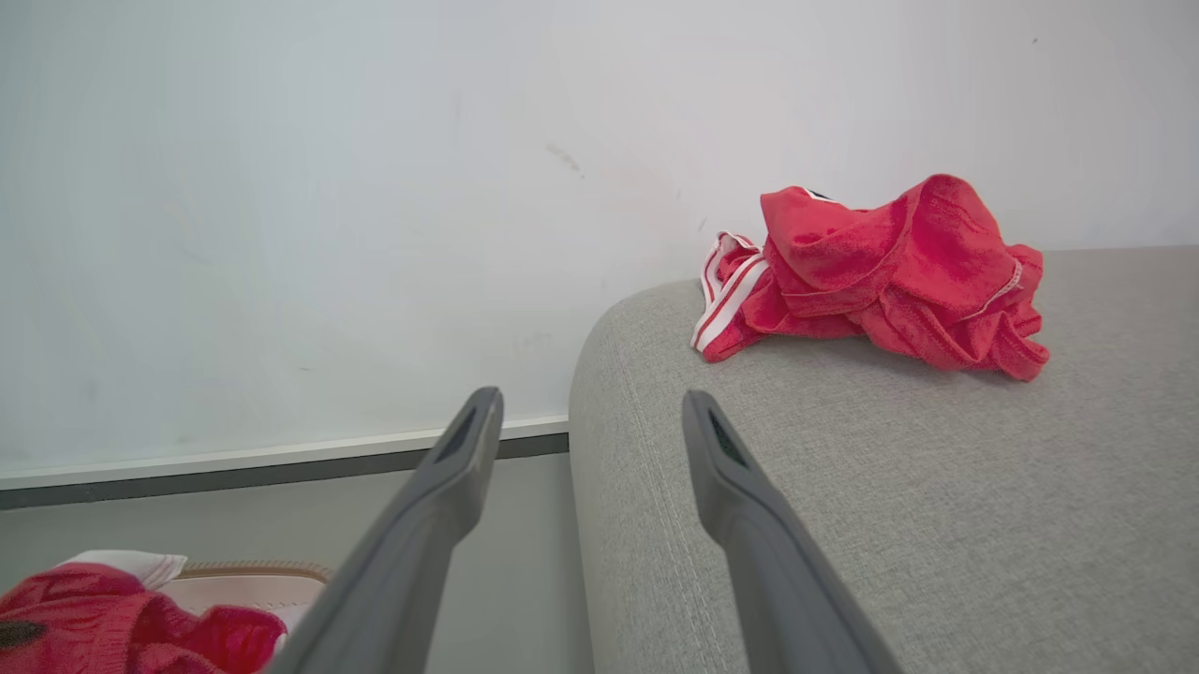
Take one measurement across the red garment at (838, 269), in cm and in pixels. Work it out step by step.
True span ≈ 23.2 cm
Edges: (705, 261), (1039, 281)
Apparent span = √((1039 − 705)² + (281 − 261)²) = 335 px
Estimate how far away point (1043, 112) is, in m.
0.511
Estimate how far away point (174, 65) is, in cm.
39.0
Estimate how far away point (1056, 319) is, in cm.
29.2
